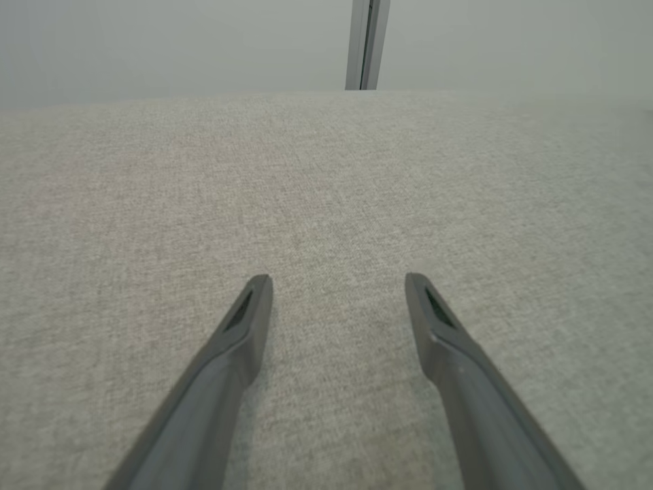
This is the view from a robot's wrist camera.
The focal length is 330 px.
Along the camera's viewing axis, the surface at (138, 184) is 0.17 m out.
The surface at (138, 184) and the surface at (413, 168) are 0.14 m apart.
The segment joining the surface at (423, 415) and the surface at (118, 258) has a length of 0.12 m.
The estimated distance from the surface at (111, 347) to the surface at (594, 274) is 0.18 m.
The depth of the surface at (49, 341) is 0.10 m.
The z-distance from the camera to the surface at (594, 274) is 0.13 m.
